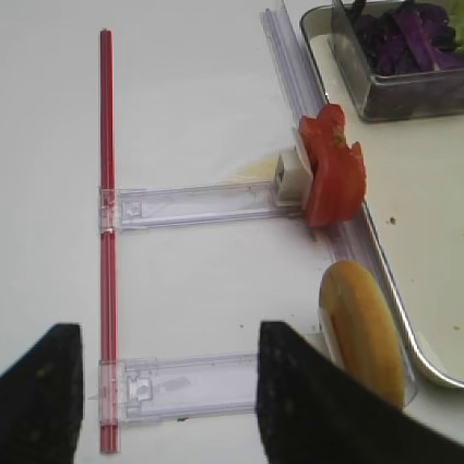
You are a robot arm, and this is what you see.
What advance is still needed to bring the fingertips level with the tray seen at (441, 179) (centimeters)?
29.5 centimeters
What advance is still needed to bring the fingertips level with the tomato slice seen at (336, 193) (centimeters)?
23.3 centimeters
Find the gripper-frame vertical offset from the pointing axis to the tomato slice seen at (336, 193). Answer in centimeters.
down: 3.2 centimeters
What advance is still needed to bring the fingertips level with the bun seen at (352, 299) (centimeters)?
13.3 centimeters
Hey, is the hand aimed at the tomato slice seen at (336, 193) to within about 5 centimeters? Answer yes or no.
no
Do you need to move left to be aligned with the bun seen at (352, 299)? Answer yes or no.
no
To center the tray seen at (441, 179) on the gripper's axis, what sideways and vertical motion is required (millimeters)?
right: 212 millimeters / down: 40 millimeters
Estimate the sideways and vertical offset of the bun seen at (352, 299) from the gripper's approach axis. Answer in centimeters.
right: 9.2 centimeters / down: 5.6 centimeters
